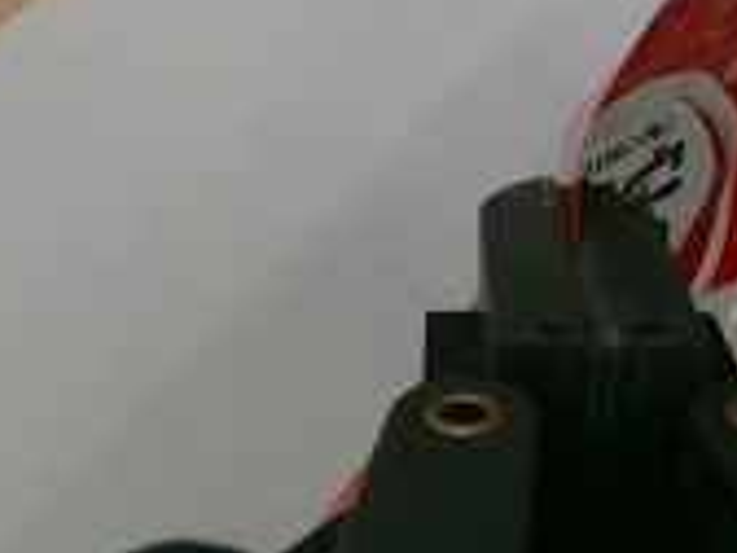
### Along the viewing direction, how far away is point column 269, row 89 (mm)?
Approximately 368 mm.

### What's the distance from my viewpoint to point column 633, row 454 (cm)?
Approximately 8.2 cm.

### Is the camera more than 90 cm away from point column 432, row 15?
No.

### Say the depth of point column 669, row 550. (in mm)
Approximately 83 mm.

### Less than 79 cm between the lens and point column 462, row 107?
Yes.

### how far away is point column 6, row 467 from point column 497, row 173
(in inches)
Approximately 7.2 in.

